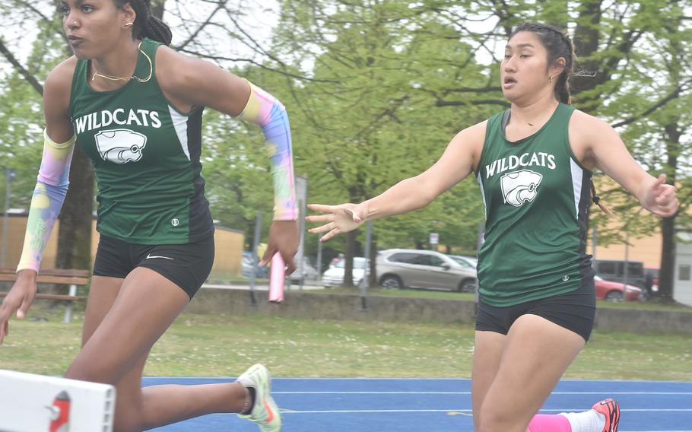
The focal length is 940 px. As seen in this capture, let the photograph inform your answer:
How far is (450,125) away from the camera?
58.7 feet

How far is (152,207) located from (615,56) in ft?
42.9

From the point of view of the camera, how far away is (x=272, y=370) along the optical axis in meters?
10.1

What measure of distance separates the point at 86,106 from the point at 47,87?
0.27 m

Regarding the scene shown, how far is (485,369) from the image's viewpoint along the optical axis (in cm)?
390

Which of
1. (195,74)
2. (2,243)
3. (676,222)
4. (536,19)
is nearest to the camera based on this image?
(195,74)

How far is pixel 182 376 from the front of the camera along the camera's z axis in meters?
9.03

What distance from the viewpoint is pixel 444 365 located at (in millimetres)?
11789

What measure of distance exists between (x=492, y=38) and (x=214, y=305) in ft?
23.1

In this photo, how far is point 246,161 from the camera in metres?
24.1

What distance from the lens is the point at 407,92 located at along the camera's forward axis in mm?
16672

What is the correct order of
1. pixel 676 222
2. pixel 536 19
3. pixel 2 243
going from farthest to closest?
pixel 676 222, pixel 2 243, pixel 536 19

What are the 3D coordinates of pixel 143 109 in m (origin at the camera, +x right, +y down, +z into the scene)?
(-0.80, -0.42, 3.74)

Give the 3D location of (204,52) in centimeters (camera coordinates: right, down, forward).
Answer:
(-243, -280, 1612)

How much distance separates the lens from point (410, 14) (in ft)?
55.0

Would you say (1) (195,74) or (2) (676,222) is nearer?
(1) (195,74)

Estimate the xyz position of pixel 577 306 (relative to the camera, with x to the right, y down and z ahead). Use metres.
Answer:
(0.93, 0.36, 3.79)

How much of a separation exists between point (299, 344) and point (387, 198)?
9419mm

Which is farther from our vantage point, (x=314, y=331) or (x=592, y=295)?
(x=314, y=331)

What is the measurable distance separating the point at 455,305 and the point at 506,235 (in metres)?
14.4

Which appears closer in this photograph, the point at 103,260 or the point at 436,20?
the point at 103,260

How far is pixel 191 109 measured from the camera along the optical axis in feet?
12.6

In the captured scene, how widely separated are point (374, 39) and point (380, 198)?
1426 cm
